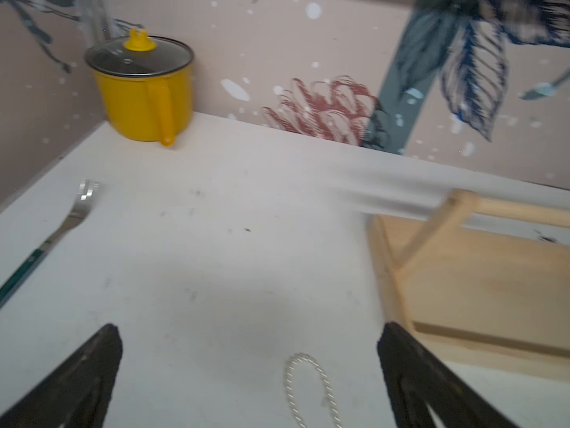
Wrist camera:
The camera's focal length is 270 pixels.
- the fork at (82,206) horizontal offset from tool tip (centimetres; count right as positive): -23.0
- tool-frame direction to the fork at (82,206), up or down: down
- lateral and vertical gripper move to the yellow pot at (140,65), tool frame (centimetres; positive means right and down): [-16.5, -5.4]
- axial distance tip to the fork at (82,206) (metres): 0.256
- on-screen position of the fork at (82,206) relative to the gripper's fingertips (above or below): above
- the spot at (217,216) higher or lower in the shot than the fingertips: higher
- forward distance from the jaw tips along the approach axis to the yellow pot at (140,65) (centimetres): 38.1
